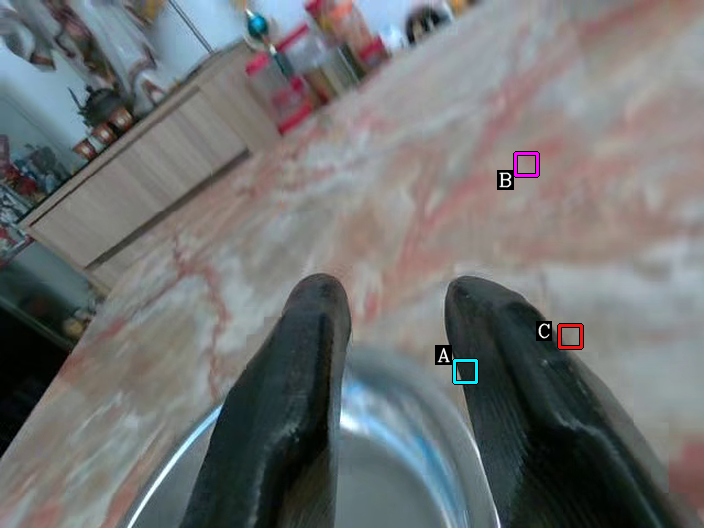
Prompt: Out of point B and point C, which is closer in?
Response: point C

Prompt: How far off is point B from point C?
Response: 147 millimeters

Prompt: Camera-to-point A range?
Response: 93 millimeters

